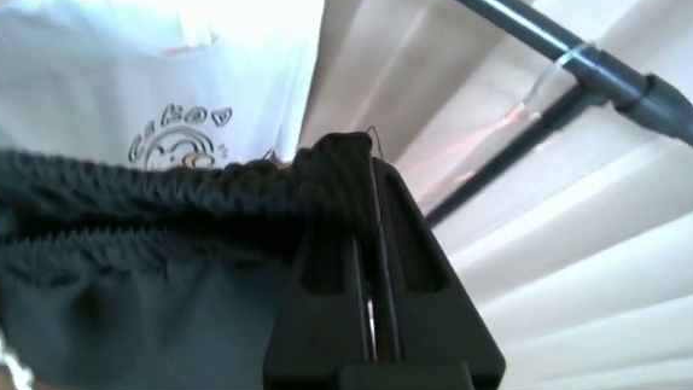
How far does pixel (563, 118) lie from the point of view of this shot? Measure in centimetres.
Answer:
31.9 cm
Pixel (420, 181) vs pixel (360, 12): how much deeper into the scene is the first? Measure in centimetres.
Answer:
23.4 cm
Pixel (133, 24) further away than pixel (203, 42)? True or false?
Answer:
false
Hey, which is nearer the camera, pixel (603, 97) or pixel (522, 232)?
Answer:
pixel (603, 97)
Straight-line distance, pixel (522, 232) to pixel (603, 97)? Measure in centimetres.
Answer:
51.7 cm
How much is the distance from pixel (563, 118) to pixel (420, 181)? Measure in centimetres.
Answer:
43.4 cm
